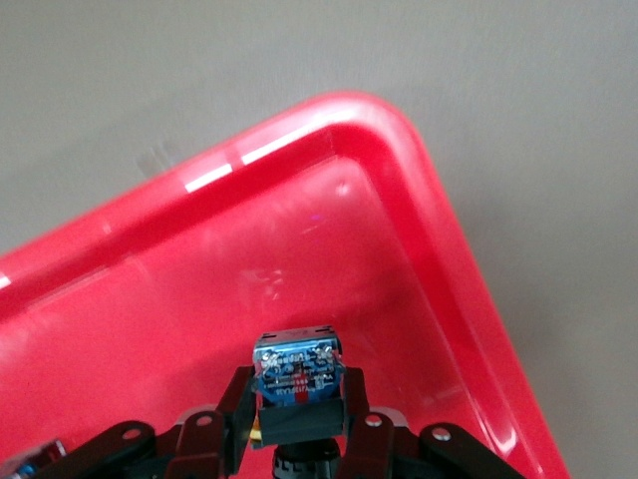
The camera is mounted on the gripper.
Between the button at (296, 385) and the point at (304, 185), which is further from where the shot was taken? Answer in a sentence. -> I'd go with the point at (304, 185).
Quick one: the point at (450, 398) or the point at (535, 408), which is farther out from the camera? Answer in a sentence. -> It's the point at (450, 398).
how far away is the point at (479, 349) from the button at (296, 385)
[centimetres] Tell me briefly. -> 8.9 centimeters or so.
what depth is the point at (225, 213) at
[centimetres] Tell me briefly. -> Close to 19.6 centimeters.
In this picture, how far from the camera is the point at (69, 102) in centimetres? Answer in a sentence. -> I'd say 19.1 centimeters.
